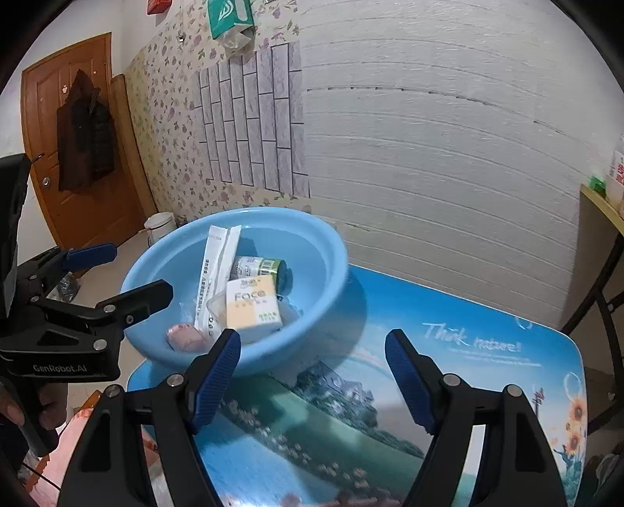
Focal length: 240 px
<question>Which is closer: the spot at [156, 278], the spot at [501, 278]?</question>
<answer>spot at [156, 278]</answer>
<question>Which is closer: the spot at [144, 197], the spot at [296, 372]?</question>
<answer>spot at [296, 372]</answer>
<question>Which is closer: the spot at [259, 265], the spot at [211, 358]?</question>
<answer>spot at [211, 358]</answer>
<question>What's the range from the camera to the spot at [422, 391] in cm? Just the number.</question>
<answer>6.8</answer>
